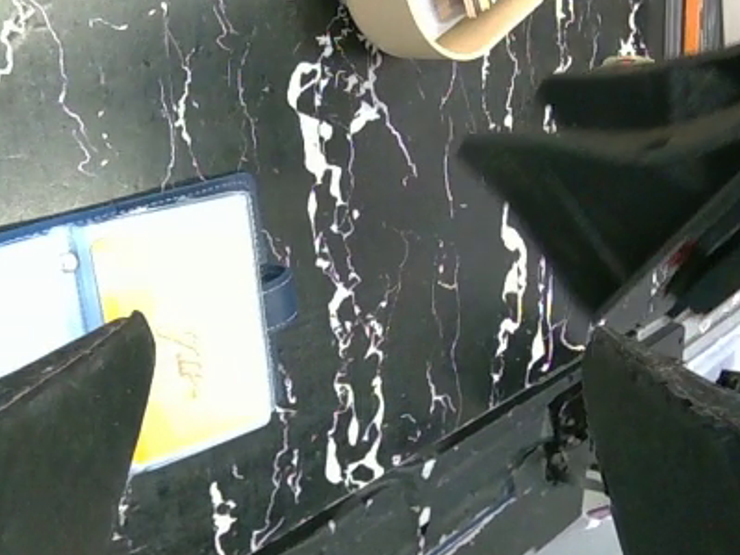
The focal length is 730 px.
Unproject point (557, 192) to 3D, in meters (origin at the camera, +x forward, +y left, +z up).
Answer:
(0.241, -0.062, 0.029)

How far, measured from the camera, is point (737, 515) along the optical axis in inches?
3.40

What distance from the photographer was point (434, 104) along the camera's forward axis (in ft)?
1.181

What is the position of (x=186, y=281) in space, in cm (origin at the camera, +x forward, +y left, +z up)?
(26.2, 6.6, -0.1)

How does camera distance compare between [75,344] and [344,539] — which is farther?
[344,539]

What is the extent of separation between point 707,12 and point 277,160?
40.4cm

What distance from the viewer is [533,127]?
0.424 m

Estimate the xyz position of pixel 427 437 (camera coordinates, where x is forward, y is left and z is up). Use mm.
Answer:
(414, -32, -89)

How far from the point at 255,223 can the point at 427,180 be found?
10.6cm

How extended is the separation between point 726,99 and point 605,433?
17.4 centimetres

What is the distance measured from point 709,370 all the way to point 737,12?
34.5 cm

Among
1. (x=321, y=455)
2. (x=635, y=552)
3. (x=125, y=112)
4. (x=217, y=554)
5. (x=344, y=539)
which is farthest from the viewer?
(x=344, y=539)

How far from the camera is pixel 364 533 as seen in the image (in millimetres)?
394

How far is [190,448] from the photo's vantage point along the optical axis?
27.8 centimetres

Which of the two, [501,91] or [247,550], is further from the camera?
[501,91]

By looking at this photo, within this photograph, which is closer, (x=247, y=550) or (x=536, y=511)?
(x=247, y=550)

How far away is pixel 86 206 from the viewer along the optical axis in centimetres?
24.7

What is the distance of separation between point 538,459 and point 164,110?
0.363 metres

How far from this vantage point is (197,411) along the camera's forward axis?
0.909ft

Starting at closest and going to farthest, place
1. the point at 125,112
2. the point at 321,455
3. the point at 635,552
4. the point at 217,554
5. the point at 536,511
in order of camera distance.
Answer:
the point at 635,552 < the point at 125,112 < the point at 217,554 < the point at 321,455 < the point at 536,511

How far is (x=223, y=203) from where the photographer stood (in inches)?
10.42

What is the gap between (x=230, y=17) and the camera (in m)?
0.270

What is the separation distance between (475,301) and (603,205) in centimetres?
19.1
